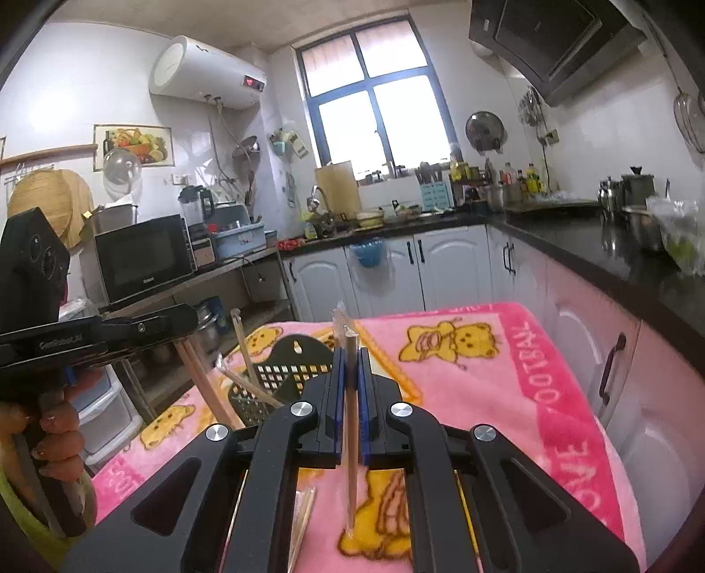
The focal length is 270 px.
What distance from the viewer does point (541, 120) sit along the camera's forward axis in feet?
3.575

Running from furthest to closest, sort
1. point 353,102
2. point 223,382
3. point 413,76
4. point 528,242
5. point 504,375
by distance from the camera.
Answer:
point 353,102 → point 413,76 → point 528,242 → point 223,382 → point 504,375

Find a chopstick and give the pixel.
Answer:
(351, 441)

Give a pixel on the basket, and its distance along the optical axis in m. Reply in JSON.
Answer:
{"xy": [282, 379], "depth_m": 0.371}

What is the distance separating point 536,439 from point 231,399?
399mm

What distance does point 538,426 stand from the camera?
250 millimetres

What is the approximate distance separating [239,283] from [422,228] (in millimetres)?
1277

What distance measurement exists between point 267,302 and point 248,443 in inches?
71.30

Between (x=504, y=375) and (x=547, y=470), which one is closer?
(x=547, y=470)

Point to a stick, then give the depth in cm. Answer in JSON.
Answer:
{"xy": [202, 379], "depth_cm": 15.2}

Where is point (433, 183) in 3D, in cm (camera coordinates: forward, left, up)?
(178.2, -60.0, 76.5)

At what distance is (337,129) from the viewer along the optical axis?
6.588 ft

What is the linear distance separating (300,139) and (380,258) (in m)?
1.326

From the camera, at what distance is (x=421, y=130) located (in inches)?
70.63

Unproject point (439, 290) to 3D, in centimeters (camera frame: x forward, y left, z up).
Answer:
(147.8, -51.0, -0.8)

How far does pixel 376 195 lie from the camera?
195.9 centimetres

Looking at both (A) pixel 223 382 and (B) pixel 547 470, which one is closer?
(B) pixel 547 470

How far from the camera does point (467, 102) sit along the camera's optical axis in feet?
5.006

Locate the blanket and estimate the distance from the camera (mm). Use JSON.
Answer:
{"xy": [484, 375], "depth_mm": 399}

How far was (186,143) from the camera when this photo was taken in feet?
4.441

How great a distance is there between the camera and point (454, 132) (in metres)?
1.678
